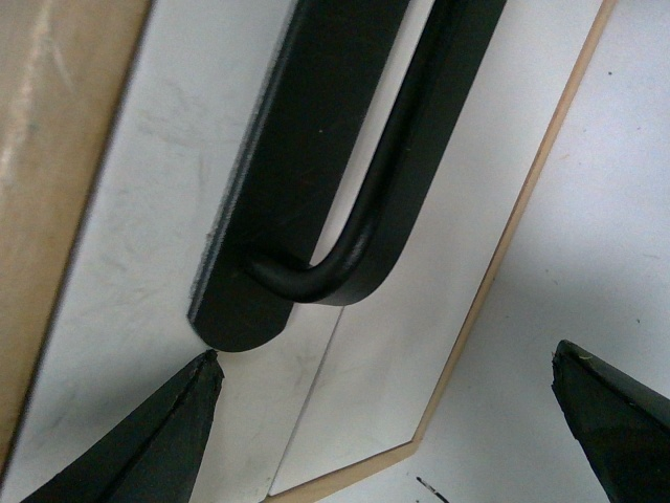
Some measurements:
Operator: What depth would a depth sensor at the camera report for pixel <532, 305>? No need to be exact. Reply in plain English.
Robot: Its depth is about 22 cm.
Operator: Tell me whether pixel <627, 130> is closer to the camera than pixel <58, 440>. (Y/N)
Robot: N
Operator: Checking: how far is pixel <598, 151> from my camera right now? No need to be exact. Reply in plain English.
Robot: About 21 cm from the camera.
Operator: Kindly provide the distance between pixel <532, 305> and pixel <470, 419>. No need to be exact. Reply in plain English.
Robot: It's about 7 cm.
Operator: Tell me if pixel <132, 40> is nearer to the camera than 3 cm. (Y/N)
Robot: N
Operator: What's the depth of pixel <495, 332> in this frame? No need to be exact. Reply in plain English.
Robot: Around 22 cm.
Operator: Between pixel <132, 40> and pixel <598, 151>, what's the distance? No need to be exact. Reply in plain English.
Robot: Roughly 22 cm.
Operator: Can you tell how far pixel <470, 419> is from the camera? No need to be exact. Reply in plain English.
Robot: Roughly 23 cm from the viewpoint.
